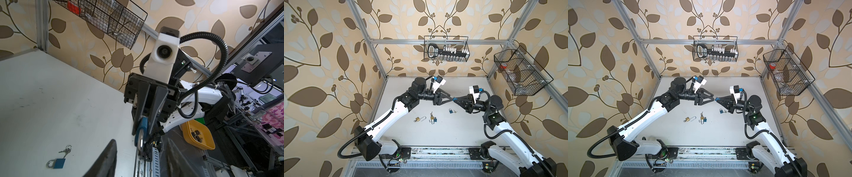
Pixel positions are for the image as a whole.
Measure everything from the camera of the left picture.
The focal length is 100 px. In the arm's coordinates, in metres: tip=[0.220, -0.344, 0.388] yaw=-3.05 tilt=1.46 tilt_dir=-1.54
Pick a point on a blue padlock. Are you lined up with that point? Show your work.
Blue padlock: pixel (141, 133)
Spot straight below the gripper: (141, 145)
Error right in the picture ~ -0.001 m
Error up in the picture ~ 0.012 m
Picture right, in the arm's axes = (cos(yaw), sin(yaw)) = (cos(-3.05), sin(-3.05)) = (-0.996, -0.091)
Picture up, in the arm's axes = (-sin(yaw), cos(yaw)) = (0.091, -0.996)
Move = error right * picture right + error up * picture up = -0.001 * (-0.996, -0.091) + 0.012 * (0.091, -0.996) = (0.002, -0.012) m
Target = tip + move = (0.220, -0.344) + (0.002, -0.012) = (0.222, -0.356) m
Distance to move = sqrt(0.002**2 + (-0.012)**2) = 0.012 m
Lined up (within 0.02 m)? 0.012 < 0.02, so yes
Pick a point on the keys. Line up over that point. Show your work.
Keys: pixel (66, 149)
Spot straight below the gripper: (141, 145)
Error right in the picture ~ -0.106 m
Error up in the picture ~ 0.131 m, after correcting for the viewing angle (in raw pixels, the point is below the landing spot)
Picture right, in the arm's axes = (cos(yaw), sin(yaw)) = (cos(-3.05), sin(-3.05)) = (-0.996, -0.091)
Picture up, in the arm's axes = (-sin(yaw), cos(yaw)) = (0.091, -0.996)
Move = error right * picture right + error up * picture up = -0.106 * (-0.996, -0.091) + 0.131 * (0.091, -0.996) = (0.117, -0.121) m
Target = tip + move = (0.220, -0.344) + (0.117, -0.121) = (0.337, -0.465) m
Distance to move = sqrt(0.117**2 + (-0.121)**2) = 0.168 m
Already lined up (within 0.02 m)? 0.168 >= 0.02, so no
